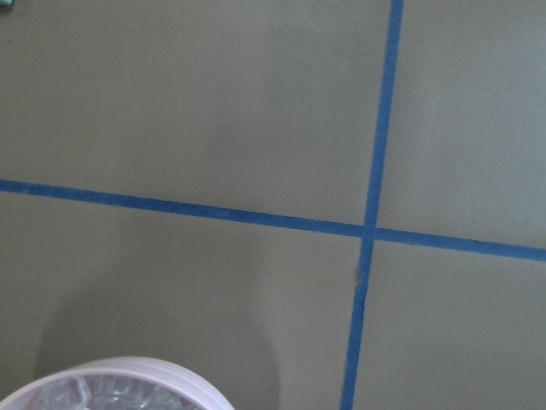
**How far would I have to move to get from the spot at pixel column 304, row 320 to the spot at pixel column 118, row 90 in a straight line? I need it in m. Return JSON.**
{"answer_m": 0.249}

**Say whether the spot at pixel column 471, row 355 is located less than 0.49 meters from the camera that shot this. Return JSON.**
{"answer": true}

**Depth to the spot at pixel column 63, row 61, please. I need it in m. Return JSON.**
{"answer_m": 0.336}

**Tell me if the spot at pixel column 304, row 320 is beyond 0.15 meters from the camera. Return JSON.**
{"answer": true}

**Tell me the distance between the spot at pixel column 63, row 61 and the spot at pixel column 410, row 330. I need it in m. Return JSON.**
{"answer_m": 0.369}

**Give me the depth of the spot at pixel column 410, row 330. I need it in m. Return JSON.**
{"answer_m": 0.324}

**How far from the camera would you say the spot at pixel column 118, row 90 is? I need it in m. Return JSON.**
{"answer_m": 0.334}

